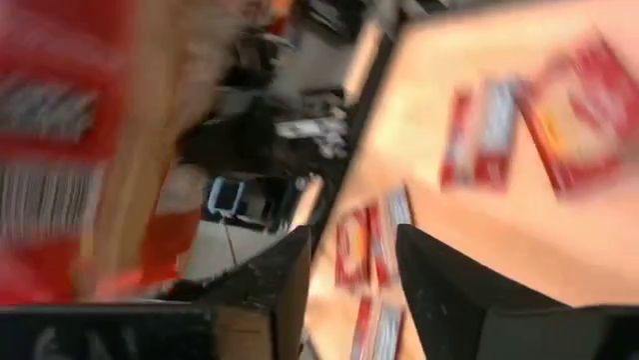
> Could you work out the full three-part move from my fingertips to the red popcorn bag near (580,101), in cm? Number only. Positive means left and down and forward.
[-27, -2, 27]
